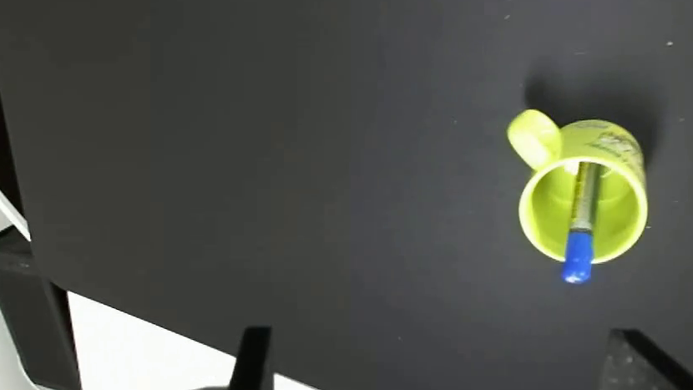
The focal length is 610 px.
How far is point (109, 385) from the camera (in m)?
0.981
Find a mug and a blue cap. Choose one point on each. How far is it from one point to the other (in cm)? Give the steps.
Mug: at (593, 140), depth ≈ 46.3 cm
Blue cap: at (578, 245), depth ≈ 46.2 cm
Difference across the image ≈ 8.0 cm
Depth difference = 46.3 - 46.2 = 0.1 cm
Straight-line distance = √(difference across the image² + depth difference²) = √(8.0² + 0.1²) = 8.0 cm
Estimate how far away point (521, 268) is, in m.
0.603
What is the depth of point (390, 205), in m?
0.624
